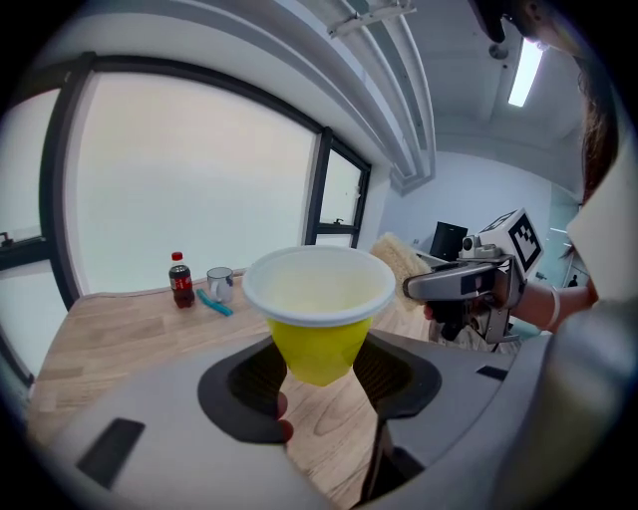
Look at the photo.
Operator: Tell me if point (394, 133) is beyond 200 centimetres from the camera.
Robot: Nope
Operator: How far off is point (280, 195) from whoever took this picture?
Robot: Around 105.4 centimetres
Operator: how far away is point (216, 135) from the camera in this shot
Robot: Around 59.7 centimetres
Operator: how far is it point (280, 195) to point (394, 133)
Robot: Around 135.2 centimetres
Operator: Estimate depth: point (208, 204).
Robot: Around 70.9 centimetres
